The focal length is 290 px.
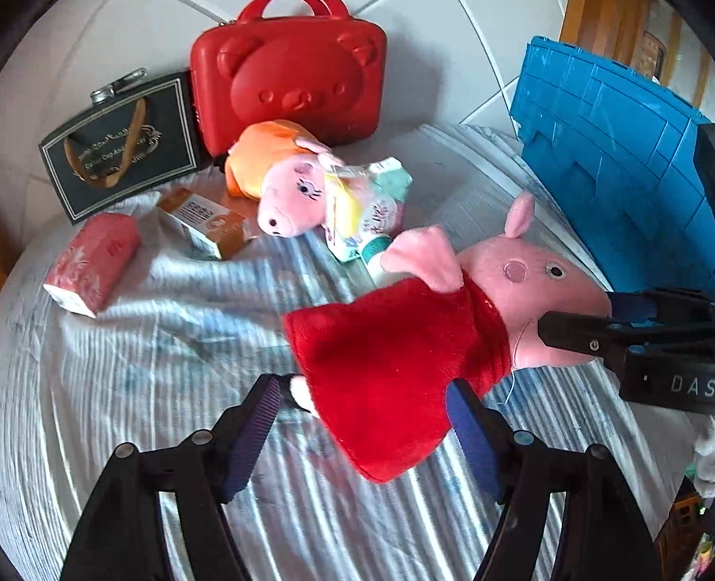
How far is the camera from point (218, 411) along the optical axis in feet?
0.568

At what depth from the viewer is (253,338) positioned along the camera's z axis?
213mm

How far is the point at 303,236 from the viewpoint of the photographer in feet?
0.959

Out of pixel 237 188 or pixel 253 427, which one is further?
pixel 237 188

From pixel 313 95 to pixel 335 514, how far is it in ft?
1.491

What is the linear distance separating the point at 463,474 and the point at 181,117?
0.525 metres

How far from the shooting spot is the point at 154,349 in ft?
0.640

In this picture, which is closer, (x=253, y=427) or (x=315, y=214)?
(x=253, y=427)

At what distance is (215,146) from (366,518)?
457 millimetres

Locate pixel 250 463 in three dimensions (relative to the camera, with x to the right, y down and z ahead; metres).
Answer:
(-0.035, 0.055, 0.076)

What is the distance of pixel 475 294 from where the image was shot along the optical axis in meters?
0.141

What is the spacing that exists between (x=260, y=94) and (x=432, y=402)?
396mm

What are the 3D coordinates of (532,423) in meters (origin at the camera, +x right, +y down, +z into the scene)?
(0.141, 0.105, 0.181)

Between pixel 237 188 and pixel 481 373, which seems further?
pixel 237 188

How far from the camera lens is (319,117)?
366mm

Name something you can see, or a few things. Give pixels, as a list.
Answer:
- white padded headboard [141, 31]

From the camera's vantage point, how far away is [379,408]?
12.2cm

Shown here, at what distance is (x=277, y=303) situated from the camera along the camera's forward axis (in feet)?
0.777
